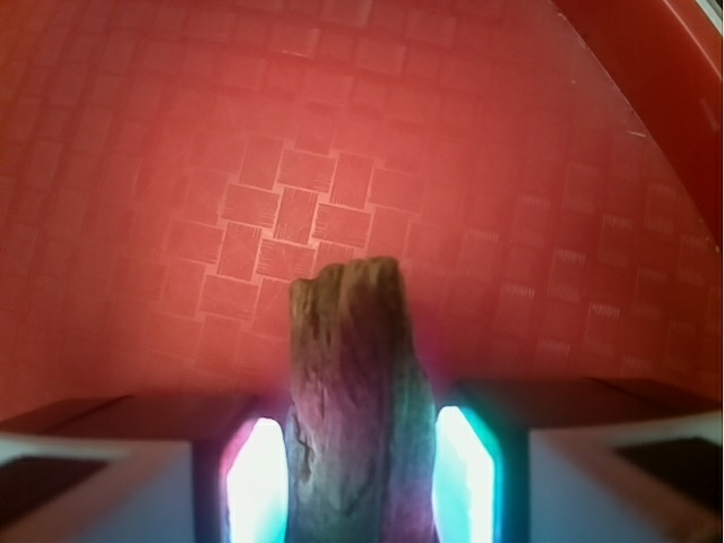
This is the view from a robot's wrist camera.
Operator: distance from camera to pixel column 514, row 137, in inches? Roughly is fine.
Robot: ~3 in
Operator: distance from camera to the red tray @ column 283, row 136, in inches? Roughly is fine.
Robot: ~3 in
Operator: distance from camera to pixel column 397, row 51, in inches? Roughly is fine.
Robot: ~3 in
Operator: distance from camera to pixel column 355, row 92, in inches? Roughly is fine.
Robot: ~3 in
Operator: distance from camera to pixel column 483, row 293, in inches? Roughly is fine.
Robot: ~3 in
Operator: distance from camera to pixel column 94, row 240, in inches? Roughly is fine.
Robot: ~3 in
